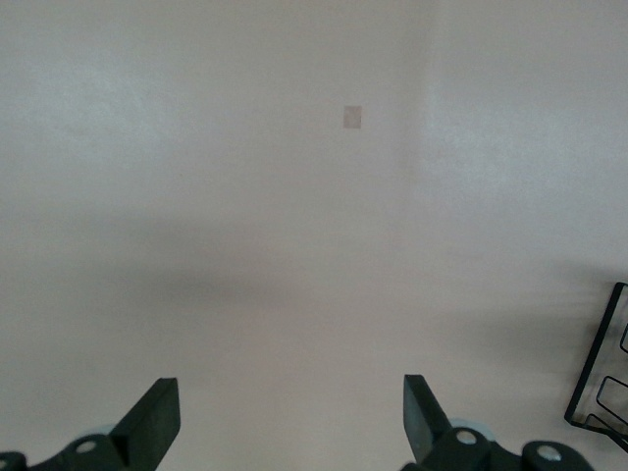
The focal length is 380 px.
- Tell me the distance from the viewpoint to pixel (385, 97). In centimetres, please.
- Roughly 51.2 centimetres.
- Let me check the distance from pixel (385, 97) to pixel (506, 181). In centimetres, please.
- Roughly 20.4 centimetres.
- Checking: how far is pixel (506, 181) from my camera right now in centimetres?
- Roughly 52.5 centimetres.
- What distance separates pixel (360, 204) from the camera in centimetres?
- Roughly 53.5 centimetres.
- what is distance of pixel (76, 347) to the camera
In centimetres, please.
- Roughly 58.1 centimetres.
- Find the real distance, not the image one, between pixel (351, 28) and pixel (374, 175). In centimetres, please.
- Roughly 19.4 centimetres.
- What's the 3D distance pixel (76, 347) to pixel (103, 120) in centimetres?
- Roughly 34.6 centimetres.
